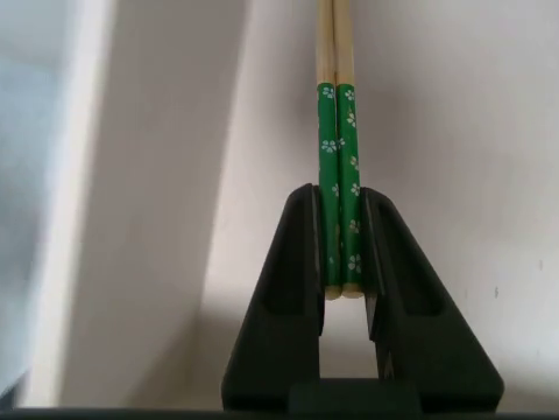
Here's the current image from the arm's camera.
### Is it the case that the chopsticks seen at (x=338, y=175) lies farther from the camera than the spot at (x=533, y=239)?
no

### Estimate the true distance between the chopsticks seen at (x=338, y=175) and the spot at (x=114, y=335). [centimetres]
15.2

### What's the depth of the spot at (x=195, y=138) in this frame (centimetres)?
24.8

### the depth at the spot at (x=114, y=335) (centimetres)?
20.5

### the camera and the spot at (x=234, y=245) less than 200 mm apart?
no

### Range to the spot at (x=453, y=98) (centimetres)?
25.6

